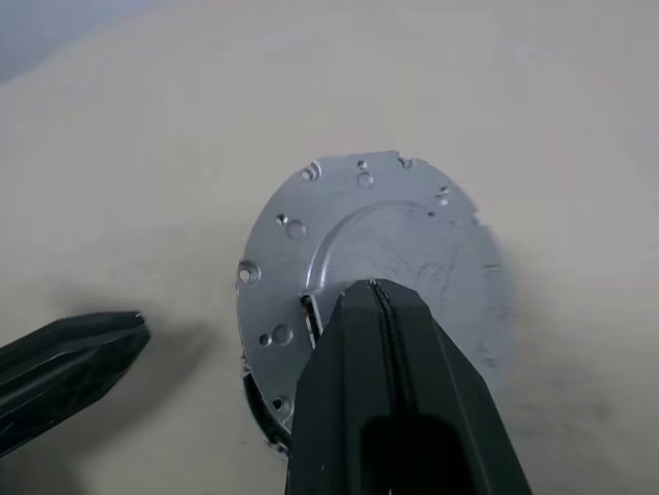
* **estimated depth of point (327, 303):** 0.103m
* **camera range to point (78, 323):** 0.167m
* **the grey lid seen at (381, 222) depth (from camera):** 0.112m
* **point (491, 331) distance from viewpoint:** 0.118m
* **lens-to-point (590, 443) distance:** 0.137m
* **straight-line distance the grey lid seen at (381, 222) to point (395, 304):** 0.040m
* **dist point (469, 221) to point (491, 331):** 0.033m
